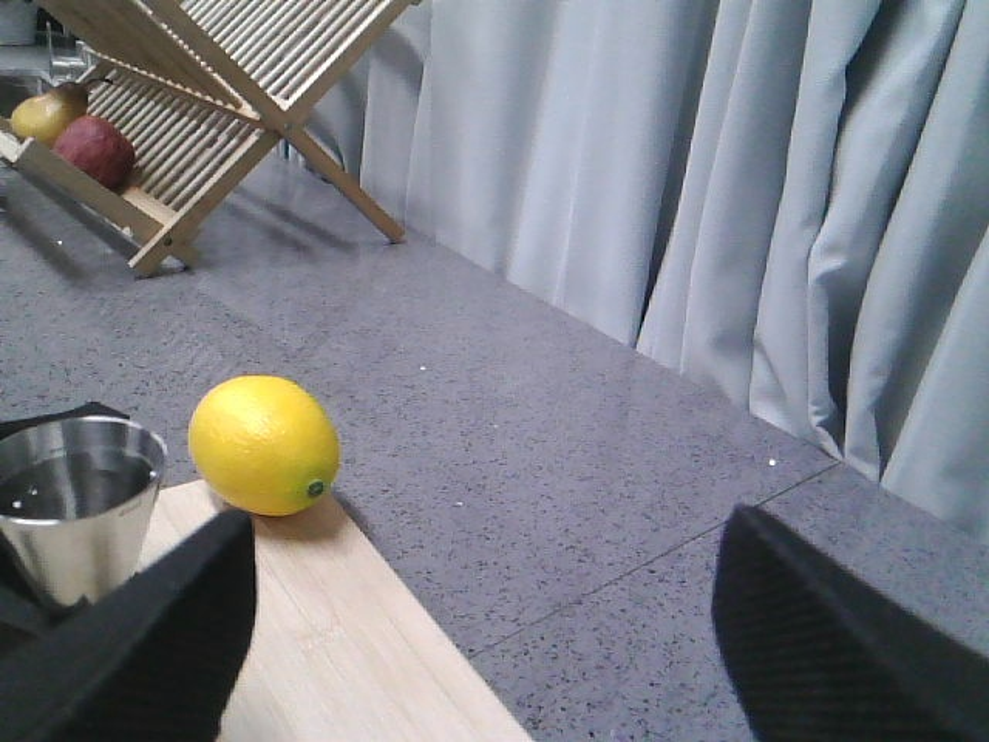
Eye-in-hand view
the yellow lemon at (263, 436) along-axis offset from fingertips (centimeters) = 22
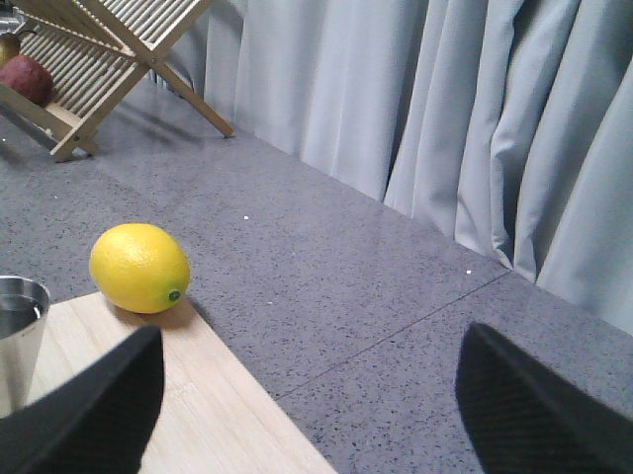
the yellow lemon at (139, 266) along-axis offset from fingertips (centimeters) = 22
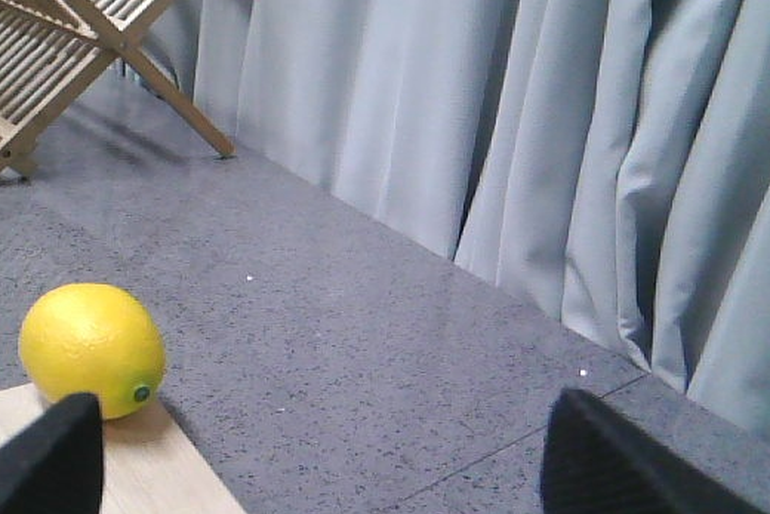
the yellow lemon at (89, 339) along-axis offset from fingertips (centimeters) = 22
